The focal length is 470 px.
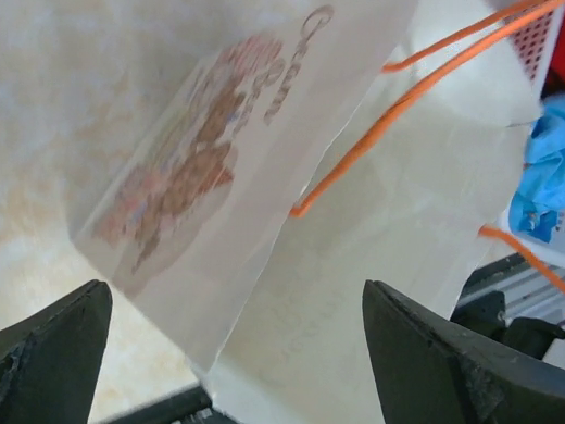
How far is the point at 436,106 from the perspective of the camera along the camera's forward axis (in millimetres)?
279

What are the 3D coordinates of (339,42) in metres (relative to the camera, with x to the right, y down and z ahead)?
(0.027, -0.083, 0.238)

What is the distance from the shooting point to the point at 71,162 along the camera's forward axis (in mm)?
388

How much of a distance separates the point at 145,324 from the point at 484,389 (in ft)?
1.331

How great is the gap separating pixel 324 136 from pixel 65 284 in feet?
0.992

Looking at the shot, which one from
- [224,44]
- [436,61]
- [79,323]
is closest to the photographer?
[79,323]

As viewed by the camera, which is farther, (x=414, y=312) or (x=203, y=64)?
(x=203, y=64)

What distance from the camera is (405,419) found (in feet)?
0.367

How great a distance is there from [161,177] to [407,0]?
0.621ft

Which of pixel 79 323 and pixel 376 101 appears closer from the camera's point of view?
pixel 79 323

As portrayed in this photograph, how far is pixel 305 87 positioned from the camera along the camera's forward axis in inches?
9.33

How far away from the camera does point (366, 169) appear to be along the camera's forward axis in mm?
285

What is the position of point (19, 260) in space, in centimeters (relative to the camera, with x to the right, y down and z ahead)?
(-22.3, 4.1, 37.4)

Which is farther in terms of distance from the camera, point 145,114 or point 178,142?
point 145,114

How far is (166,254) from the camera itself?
0.249 m

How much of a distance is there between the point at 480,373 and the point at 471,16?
0.703 ft

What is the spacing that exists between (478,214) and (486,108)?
59 mm

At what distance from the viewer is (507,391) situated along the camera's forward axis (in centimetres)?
7.2

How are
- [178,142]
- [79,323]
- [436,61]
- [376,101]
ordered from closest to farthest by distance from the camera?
[79,323]
[436,61]
[376,101]
[178,142]

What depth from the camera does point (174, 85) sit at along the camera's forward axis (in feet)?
1.410

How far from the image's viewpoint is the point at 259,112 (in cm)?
26.0

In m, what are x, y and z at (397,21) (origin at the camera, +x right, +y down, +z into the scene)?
(0.050, -0.084, 0.214)

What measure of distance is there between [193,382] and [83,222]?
0.205 metres
